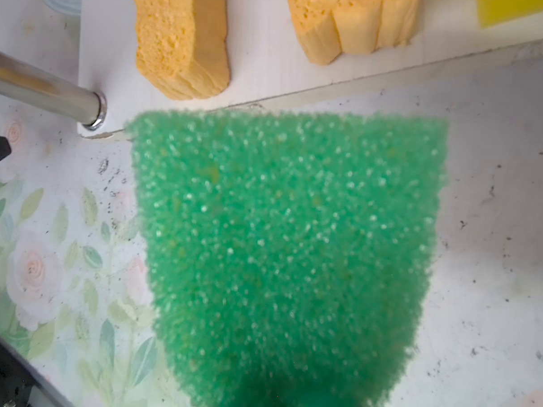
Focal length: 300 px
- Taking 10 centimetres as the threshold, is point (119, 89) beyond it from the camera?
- yes
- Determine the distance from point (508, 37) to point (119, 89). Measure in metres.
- 0.254 metres
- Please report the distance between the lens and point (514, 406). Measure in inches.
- 6.7 inches
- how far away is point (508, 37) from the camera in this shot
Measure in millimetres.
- 142 millimetres
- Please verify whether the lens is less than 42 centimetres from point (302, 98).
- yes
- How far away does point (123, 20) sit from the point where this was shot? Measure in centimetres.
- 25.7 centimetres
